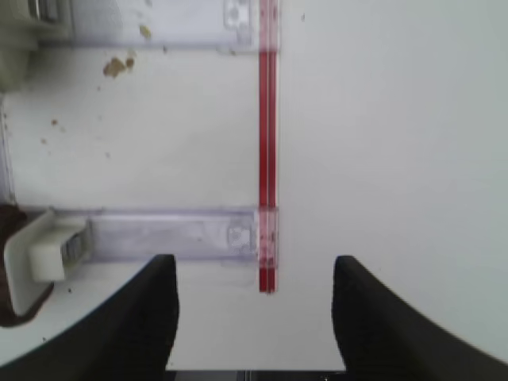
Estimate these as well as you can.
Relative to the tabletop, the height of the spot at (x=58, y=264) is 0.042m.
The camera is 0.234m above the tabletop.
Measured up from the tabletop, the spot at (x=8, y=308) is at 0.059m.
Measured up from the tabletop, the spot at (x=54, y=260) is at 0.042m.
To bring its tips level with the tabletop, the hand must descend 0.124m.
